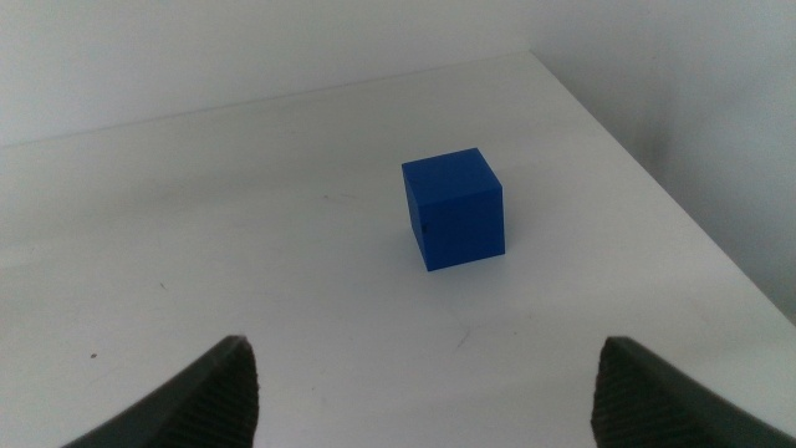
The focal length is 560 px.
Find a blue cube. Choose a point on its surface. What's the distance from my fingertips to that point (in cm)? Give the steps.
Where the fingertips would meet: pixel (424, 378), depth ≈ 11.9 cm
Blue cube: pixel (454, 208), depth ≈ 32.4 cm
Forward = object depth - fingertip depth = 32.4 - 11.9 = 20.5 cm
Right of the fingertips ≈ 3.0 cm
Down from the fingertips ≈ -4.3 cm
Total distance = sqrt(forward^2 + right^2 + down^2) = sqrt(20.5^2 + 3.0^2 + (-4.3)^2) = 21.2 cm
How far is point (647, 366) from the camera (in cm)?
9.9
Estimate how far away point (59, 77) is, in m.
0.594
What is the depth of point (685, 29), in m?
0.558
